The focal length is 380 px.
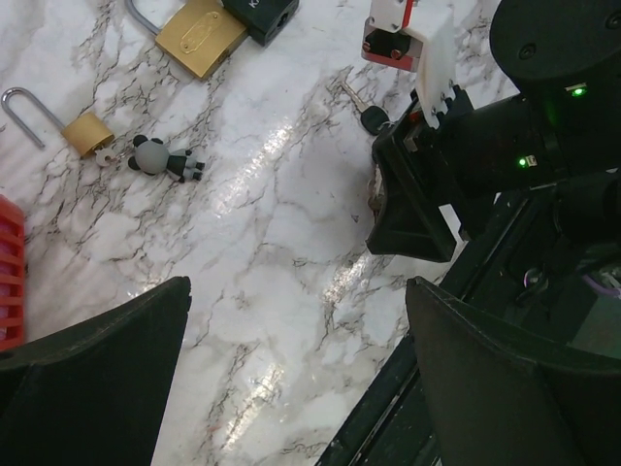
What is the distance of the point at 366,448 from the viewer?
0.346 m

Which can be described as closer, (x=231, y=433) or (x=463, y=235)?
(x=463, y=235)

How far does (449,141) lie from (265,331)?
8.39 inches

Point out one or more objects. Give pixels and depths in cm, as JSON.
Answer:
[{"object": "small brass padlock", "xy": [85, 131], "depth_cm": 30.1}, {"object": "panda charm", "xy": [160, 160], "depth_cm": 30.8}]

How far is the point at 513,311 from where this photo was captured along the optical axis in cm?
39.5

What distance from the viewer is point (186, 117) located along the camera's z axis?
1.097 feet

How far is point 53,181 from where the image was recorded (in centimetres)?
30.3

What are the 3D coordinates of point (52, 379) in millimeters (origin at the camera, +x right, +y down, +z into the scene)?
(-49, 27, 71)

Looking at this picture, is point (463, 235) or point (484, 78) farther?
point (484, 78)

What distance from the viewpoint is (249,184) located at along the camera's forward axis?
34.2cm

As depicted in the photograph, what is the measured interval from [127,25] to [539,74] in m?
0.335

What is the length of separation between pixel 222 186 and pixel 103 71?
0.458 feet

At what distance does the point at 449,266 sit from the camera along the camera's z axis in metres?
0.384

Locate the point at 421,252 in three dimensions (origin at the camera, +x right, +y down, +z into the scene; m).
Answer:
(0.081, 0.011, 0.286)

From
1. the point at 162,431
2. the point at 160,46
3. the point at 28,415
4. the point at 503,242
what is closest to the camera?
the point at 28,415

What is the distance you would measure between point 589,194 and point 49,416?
0.453m

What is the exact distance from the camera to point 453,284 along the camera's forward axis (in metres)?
0.384

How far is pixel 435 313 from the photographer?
4.50 inches
